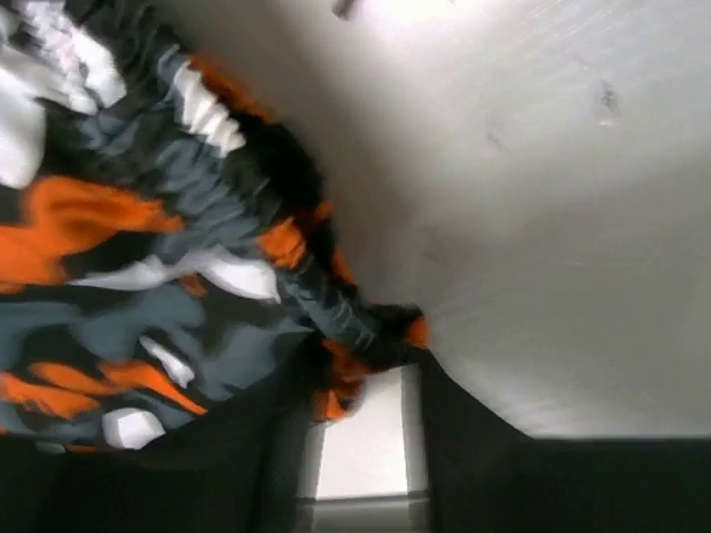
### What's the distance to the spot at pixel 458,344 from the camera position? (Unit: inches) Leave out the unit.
5.9

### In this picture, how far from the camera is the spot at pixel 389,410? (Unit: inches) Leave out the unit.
7.1

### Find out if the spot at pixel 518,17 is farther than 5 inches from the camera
No

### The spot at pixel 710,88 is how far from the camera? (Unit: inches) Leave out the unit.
3.5

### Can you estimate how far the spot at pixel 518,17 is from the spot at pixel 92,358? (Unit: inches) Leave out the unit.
6.0

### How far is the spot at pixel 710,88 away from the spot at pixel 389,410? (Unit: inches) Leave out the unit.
5.1

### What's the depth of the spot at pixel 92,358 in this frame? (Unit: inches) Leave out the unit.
6.8

